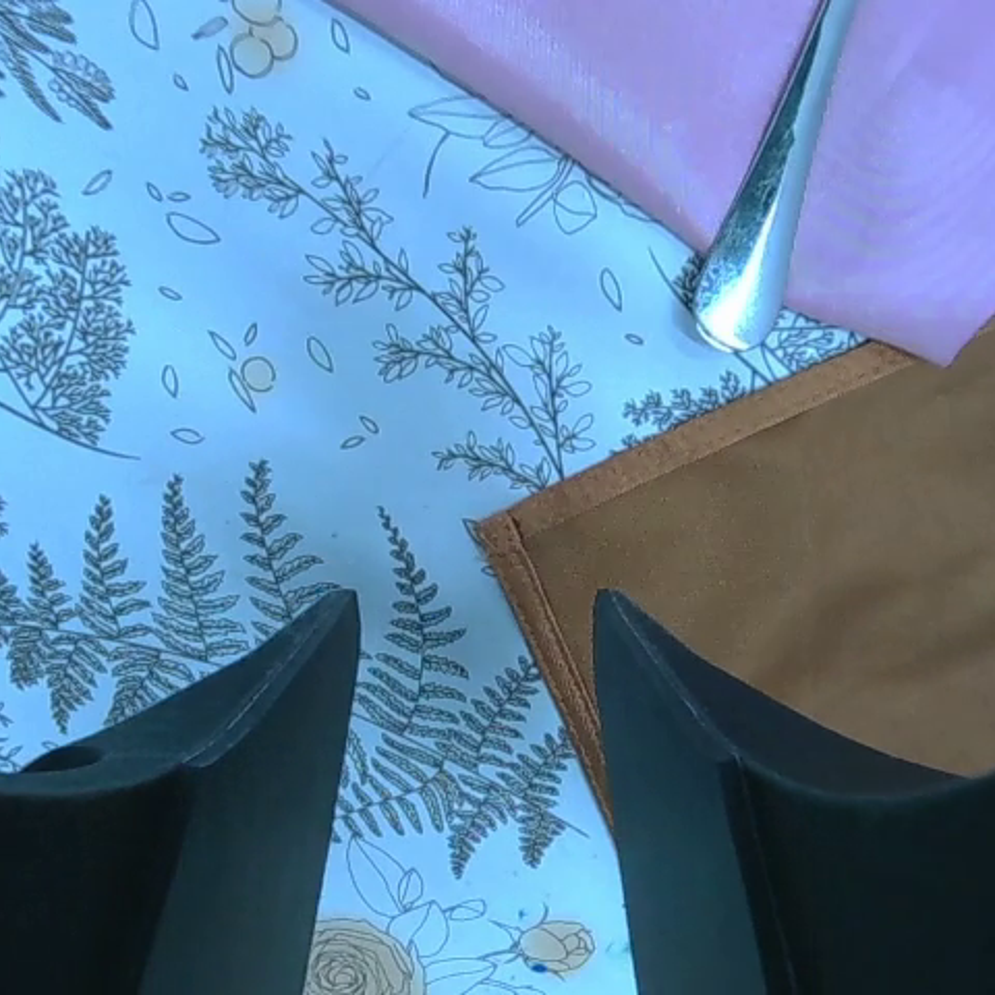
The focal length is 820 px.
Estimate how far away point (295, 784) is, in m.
0.101
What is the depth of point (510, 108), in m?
0.156
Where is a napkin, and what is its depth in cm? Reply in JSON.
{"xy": [971, 112], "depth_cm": 14.7}
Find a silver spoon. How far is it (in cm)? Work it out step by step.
Location: (745, 268)
Edge pixels: (726, 350), (800, 48)
Size in the image = sqrt((800 - 726)**2 + (350 - 48)**2) = 311 px
Actual size ~ 5.7 cm
Distance = focal length * actual size / size in the image = 820 * 5.7 / 311 = 15.0 cm
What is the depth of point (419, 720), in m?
0.194
